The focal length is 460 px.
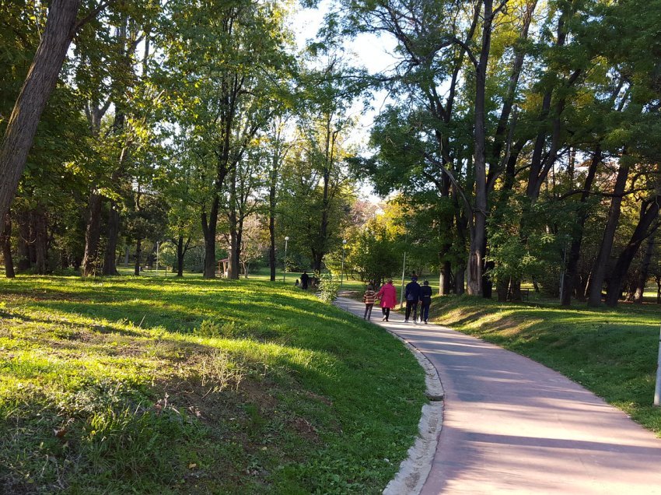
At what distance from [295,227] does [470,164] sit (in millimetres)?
18947

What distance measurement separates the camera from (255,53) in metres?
20.0

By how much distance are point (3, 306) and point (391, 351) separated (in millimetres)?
8057

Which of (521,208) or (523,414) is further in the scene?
(521,208)

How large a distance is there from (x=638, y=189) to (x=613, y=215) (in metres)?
2.28

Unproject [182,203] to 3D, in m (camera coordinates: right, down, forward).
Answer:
(-7.04, -2.09, 21.77)

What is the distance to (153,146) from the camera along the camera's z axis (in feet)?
51.5

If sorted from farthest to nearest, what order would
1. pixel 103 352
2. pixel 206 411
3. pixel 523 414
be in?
pixel 523 414
pixel 103 352
pixel 206 411

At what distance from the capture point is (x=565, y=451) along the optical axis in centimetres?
539

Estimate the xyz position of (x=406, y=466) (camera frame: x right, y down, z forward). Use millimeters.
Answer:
(811, 2342, 4902)

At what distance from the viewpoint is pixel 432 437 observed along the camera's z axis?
585 centimetres

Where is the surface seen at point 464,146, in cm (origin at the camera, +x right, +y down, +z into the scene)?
(675, -507, 2306)

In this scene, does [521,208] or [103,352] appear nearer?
[103,352]

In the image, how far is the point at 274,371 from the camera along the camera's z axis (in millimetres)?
5961

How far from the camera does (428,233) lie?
25.0 m

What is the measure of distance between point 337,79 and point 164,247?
46841mm

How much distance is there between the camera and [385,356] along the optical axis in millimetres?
10031

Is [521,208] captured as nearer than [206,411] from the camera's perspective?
No

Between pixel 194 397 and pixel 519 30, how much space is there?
912 inches

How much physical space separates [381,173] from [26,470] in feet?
68.2

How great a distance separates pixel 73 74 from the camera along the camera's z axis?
1215 centimetres

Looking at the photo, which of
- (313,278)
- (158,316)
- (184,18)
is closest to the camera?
(158,316)

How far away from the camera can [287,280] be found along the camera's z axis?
52.5 meters
